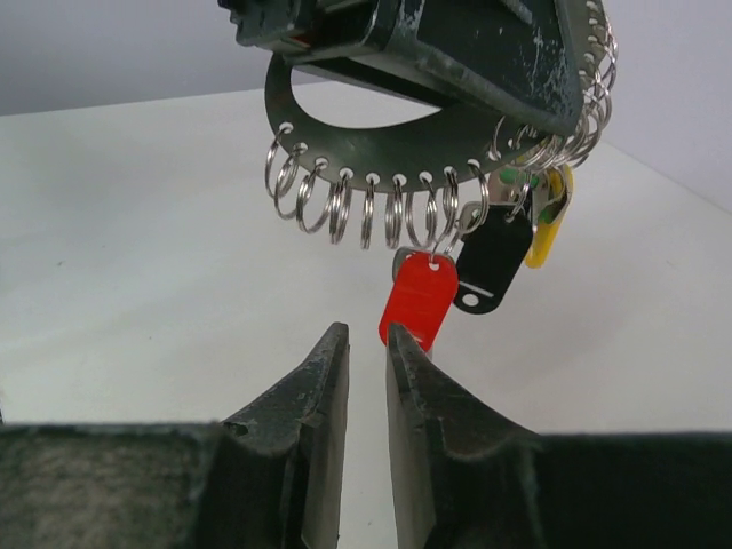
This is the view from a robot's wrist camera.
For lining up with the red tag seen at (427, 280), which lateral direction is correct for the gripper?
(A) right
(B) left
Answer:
(A) right
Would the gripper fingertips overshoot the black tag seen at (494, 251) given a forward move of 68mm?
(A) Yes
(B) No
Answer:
(A) Yes
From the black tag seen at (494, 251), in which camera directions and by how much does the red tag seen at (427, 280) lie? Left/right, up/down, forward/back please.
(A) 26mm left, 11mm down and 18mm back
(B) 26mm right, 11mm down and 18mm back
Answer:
(A) 26mm left, 11mm down and 18mm back
